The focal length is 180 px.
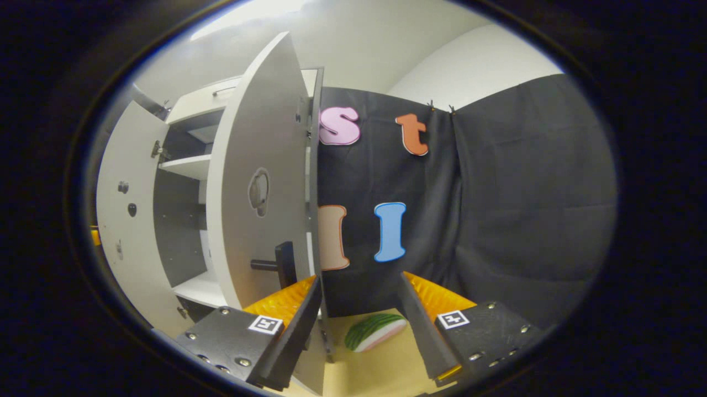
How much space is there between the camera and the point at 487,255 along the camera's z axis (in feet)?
2.207

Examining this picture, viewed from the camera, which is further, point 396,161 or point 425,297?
point 396,161

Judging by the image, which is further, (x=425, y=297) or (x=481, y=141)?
(x=481, y=141)

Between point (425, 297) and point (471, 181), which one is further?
point (471, 181)

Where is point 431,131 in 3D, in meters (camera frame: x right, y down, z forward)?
(0.438, -0.463, 0.872)

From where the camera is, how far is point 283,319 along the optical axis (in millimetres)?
75

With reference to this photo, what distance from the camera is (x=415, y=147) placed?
32.68 inches

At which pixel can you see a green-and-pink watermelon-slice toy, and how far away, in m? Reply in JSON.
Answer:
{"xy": [374, 331], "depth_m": 0.502}

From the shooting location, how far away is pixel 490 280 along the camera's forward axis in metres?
0.616

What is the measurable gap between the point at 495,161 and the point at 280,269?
39.35 inches

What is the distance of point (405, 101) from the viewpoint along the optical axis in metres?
0.850

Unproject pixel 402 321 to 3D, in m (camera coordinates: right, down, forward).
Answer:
(0.213, 0.593, 0.593)

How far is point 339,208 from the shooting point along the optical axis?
0.719m

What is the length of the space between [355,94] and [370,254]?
3.003 ft

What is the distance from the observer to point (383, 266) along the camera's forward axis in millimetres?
772

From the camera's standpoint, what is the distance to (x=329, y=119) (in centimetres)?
72.4

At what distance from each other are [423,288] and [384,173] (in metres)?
0.709

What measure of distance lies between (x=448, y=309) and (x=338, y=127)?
31.88 inches
